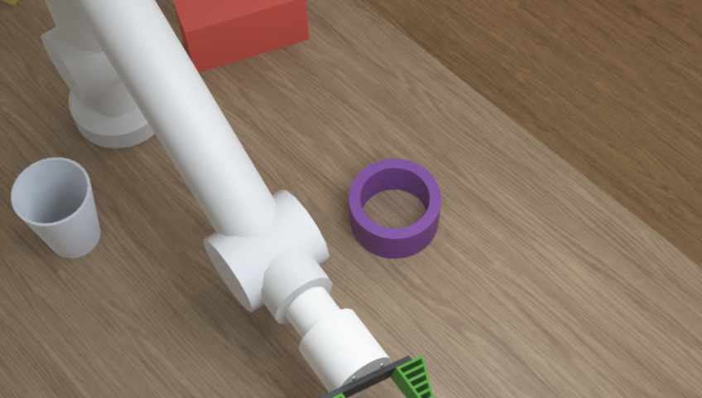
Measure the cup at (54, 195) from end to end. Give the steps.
True span ≈ 11.1 cm
Edges: (27, 167), (98, 239)
Span in pixels = sqrt((98 - 27)^2 + (239 - 167)^2) = 101 px
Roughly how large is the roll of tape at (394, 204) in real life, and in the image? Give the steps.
True span ≈ 11.0 cm
Edges: (394, 158), (394, 258)
Span in pixels = 258 - 158 = 100 px
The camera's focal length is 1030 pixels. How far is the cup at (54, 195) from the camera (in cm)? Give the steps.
Depth = focal length * true span / span in pixels = 1030 * 11.1 / 101 = 113.2 cm
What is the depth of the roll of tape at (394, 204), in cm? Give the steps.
Depth = focal length * true span / span in pixels = 1030 * 11.0 / 100 = 113.3 cm
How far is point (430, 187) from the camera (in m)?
1.130
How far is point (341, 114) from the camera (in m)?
1.238
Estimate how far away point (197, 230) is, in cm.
116.4
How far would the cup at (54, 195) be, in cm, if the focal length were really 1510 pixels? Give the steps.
Depth = focal length * true span / span in pixels = 1510 * 11.1 / 101 = 166.0 cm
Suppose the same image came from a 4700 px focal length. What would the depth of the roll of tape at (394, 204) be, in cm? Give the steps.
Depth = focal length * true span / span in pixels = 4700 * 11.0 / 100 = 517.0 cm
